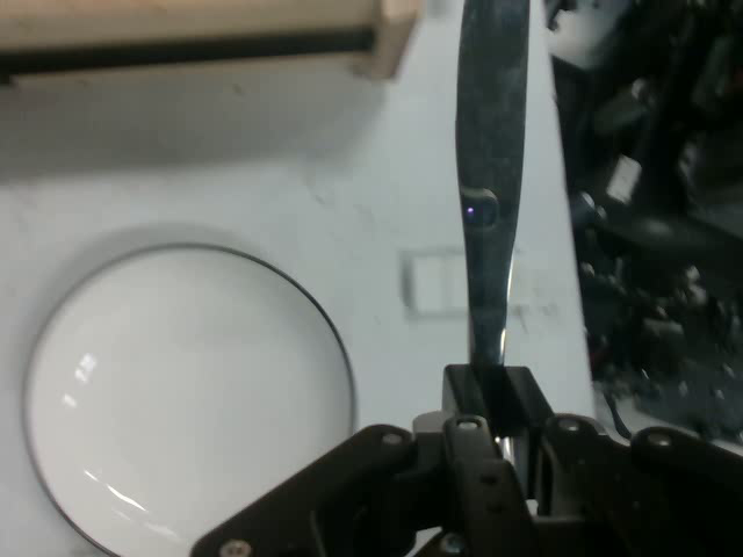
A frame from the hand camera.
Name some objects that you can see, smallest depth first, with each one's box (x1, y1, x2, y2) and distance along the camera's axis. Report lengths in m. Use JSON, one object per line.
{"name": "wooden rack", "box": [0, 0, 423, 79], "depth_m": 0.319}
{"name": "white plate", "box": [26, 247, 354, 557], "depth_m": 0.408}

